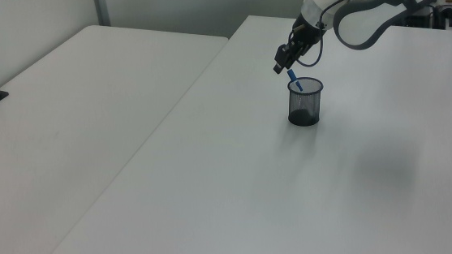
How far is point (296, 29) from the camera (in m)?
1.170
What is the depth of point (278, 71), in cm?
127.7
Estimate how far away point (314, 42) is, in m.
1.178
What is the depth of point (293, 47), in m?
1.191
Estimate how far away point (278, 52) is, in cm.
120.3
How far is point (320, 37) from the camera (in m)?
1.172
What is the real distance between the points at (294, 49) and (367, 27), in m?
0.249
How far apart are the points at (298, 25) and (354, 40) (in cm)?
19.8
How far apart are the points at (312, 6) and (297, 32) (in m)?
0.080
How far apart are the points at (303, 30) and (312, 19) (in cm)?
4.4
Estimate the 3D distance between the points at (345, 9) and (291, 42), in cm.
21.5
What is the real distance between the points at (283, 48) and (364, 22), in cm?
24.9
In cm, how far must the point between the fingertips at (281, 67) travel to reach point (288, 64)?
2.0
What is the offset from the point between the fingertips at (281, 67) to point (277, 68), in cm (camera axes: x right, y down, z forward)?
-1.6, 0.7, -2.7
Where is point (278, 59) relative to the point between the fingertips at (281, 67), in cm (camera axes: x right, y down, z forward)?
-1.7, -0.9, -6.8
